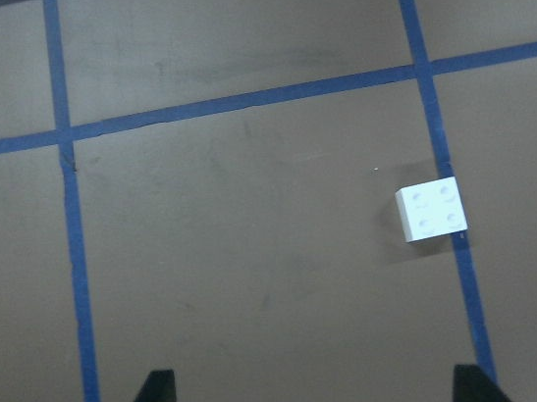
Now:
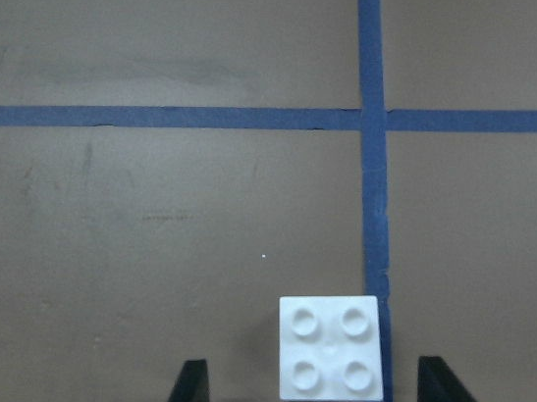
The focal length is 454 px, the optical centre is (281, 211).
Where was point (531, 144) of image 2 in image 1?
[522, 68]
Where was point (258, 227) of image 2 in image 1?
[368, 152]
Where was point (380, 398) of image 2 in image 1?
[465, 228]
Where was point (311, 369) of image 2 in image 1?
[428, 221]
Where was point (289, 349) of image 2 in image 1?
[413, 214]
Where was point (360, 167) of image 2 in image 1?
[421, 102]
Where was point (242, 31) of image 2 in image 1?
[323, 23]
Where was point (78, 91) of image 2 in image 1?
[223, 86]
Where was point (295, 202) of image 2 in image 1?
[387, 132]
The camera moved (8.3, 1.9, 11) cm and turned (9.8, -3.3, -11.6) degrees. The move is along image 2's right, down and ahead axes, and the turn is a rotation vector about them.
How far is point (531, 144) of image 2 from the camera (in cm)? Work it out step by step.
In image 1: (522, 68)
Lens distortion: small
Corrected for the turn = (522, 68) rotated by (-9.8, 3.3, 11.6) degrees = (565, 199)
Shift in y = 199 - 144 = 55 px
Pixels from centre = 199 - 211 = -12 px
Depth = (focal length · move down - pixels from centre · move ahead) / shift = (454 · 1.9 - (-12) · 11) / 55 = (862.6 - (-132)) / 55 = 994.6 / 55 = 18.1 cm
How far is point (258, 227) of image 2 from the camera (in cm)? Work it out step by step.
In image 1: (368, 152)
Lens distortion: small
Corrected for the turn = (368, 152) rotated by (-9.8, 3.3, 11.6) degrees = (397, 251)
Shift in x = 397 - 258 = 139 px
Pixels from centre = 397 - 281 = 116 px
Depth = (focal length · move right - pixels from centre · move ahead) / shift = (454 · 8.3 - 116 · 11) / 139 = (3768.2 - 1276) / 139 = 2492.2 / 139 = 17.9 cm
